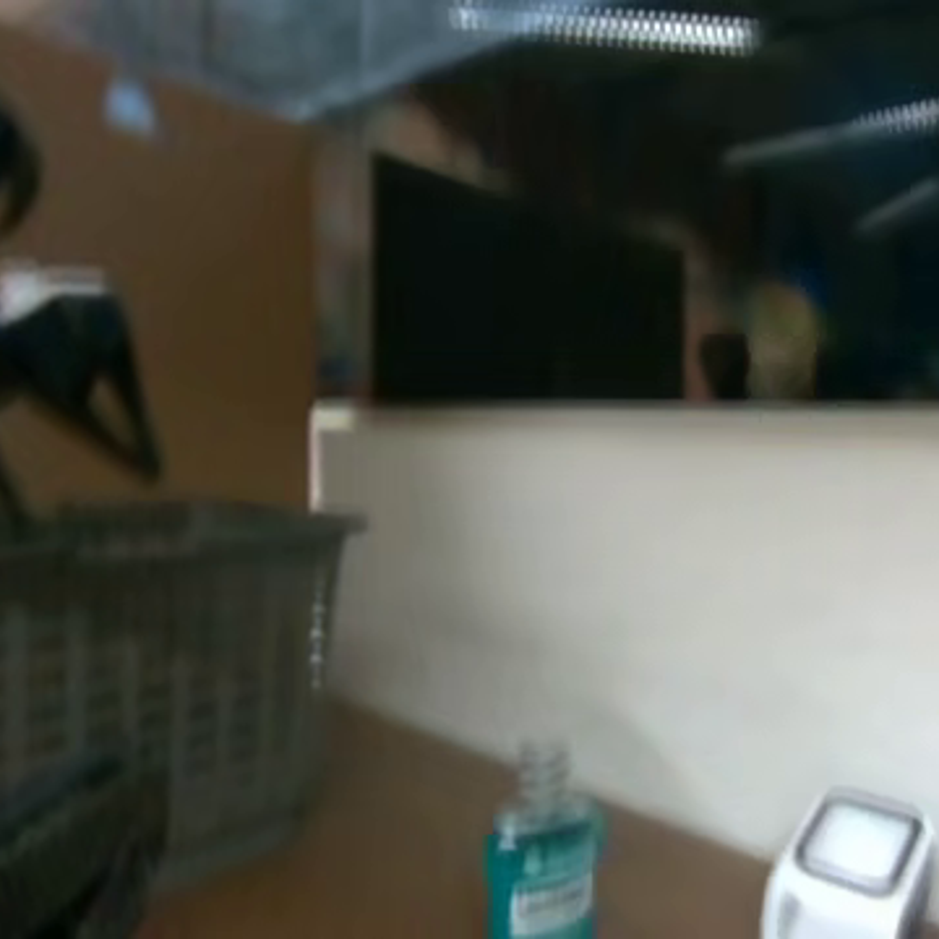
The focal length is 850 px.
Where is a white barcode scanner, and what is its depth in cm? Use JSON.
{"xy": [851, 872], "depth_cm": 57.8}
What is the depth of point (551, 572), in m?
0.891
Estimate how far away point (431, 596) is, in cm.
101.3
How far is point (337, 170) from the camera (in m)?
1.226
